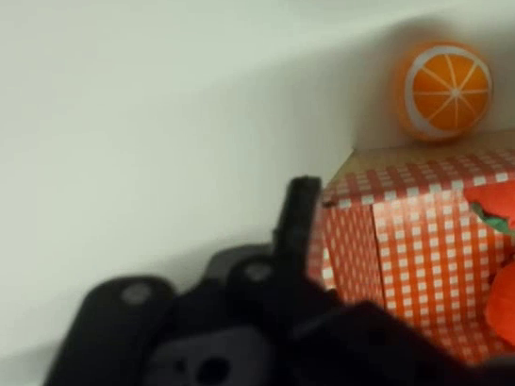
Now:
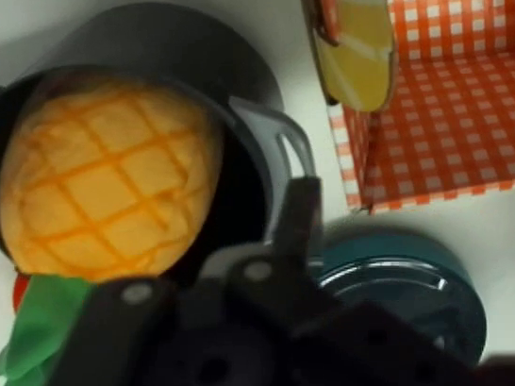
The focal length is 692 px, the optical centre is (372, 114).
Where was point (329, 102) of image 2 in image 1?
out of view
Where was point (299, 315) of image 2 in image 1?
on the gripper
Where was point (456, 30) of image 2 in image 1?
[439, 309]
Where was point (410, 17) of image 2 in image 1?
[407, 302]
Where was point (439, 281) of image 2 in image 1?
out of view
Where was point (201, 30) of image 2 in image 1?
hidden
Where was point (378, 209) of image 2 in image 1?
out of view
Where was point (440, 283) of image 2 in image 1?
out of view
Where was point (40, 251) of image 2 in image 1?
out of view
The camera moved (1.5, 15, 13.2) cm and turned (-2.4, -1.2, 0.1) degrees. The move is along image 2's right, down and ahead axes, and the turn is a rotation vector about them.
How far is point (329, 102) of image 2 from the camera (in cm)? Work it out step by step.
In image 1: out of view, so can't triangulate
Depth ≈ 24.1 cm
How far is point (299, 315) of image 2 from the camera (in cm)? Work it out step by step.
In image 1: it moves with the camera, so can't triangulate
Depth ≈ 10.1 cm
